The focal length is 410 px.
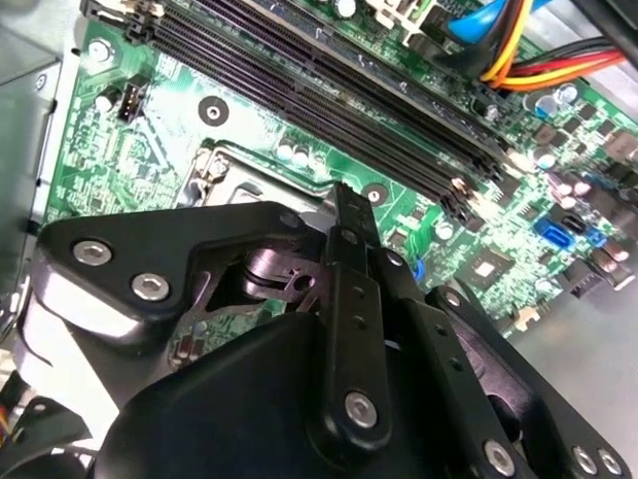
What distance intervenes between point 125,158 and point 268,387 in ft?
0.444

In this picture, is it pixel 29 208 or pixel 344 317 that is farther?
pixel 29 208

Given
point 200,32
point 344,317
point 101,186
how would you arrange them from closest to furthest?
1. point 344,317
2. point 200,32
3. point 101,186

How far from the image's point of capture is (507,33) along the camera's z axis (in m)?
0.104

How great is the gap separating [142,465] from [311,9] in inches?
5.36

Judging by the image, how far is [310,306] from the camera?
0.103m

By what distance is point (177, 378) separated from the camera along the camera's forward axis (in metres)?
0.064

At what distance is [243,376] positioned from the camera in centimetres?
6.9

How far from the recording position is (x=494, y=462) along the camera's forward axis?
2.56 inches

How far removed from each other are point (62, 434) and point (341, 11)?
0.200m

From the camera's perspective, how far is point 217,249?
0.093m

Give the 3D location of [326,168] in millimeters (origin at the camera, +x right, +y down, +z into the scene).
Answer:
(3, -30, 172)

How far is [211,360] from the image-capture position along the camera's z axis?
0.070 metres

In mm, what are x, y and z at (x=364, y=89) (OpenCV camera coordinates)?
(17, -55, 150)

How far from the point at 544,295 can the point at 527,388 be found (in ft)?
0.439

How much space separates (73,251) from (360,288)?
2.35 inches

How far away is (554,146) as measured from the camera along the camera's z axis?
0.545 ft

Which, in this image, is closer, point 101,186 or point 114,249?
point 114,249

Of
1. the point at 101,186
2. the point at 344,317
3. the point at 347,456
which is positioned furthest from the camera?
the point at 101,186

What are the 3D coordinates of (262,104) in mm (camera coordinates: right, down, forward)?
(-21, -50, 152)

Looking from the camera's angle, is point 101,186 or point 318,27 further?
point 101,186

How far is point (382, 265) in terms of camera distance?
0.404 ft

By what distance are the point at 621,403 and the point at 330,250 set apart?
17.5cm
